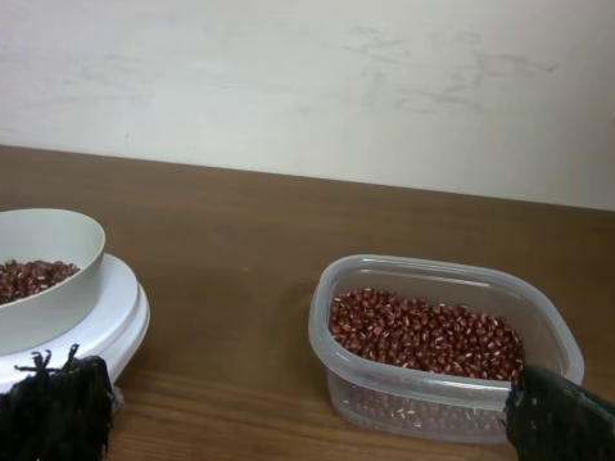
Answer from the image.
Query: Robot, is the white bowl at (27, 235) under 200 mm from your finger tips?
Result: No
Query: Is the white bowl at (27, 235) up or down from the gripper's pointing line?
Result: Down
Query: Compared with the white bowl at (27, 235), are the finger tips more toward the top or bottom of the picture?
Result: Bottom
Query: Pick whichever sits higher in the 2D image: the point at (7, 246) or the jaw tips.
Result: The point at (7, 246)
